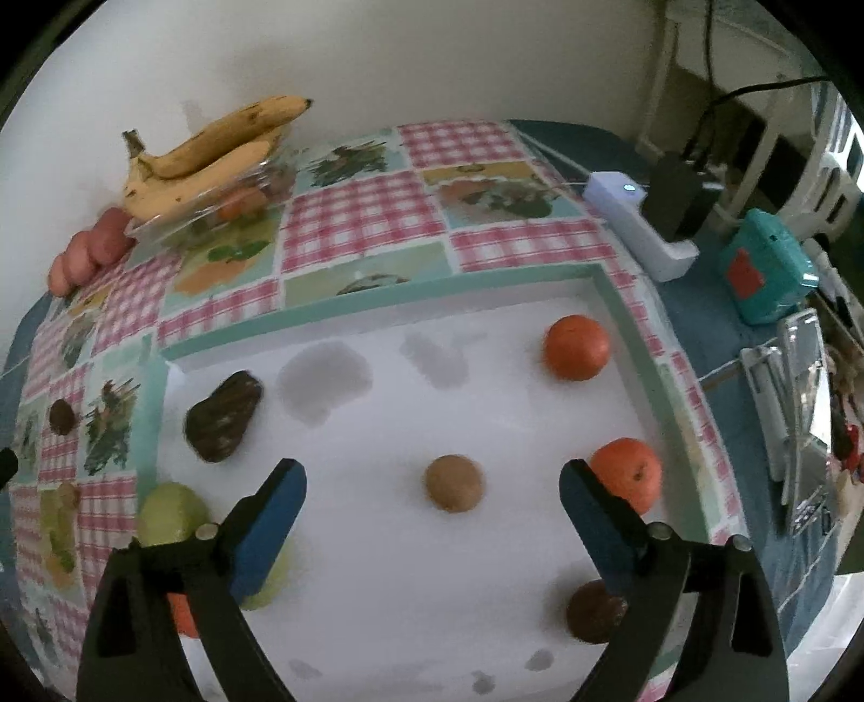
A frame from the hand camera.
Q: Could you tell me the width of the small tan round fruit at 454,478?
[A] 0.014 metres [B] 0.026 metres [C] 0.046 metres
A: B
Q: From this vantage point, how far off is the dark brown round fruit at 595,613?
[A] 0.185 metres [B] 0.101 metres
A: B
